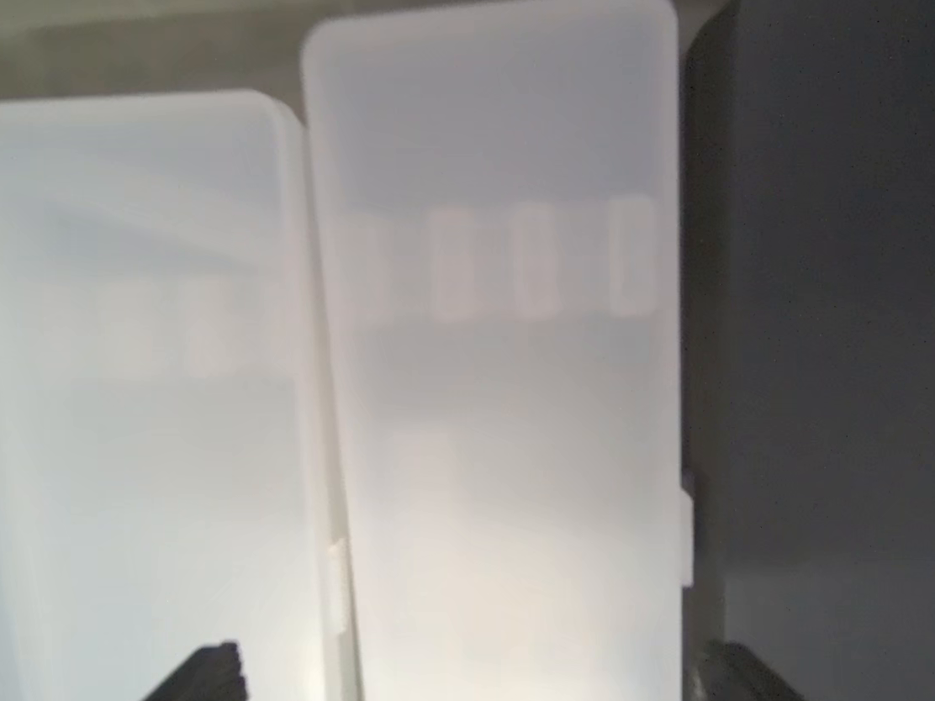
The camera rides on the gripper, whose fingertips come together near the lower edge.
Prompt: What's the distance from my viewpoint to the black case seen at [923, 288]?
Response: about 112 mm

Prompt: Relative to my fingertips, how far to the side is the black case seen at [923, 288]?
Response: right 95 mm

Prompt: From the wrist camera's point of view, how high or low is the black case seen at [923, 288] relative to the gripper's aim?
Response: up 49 mm

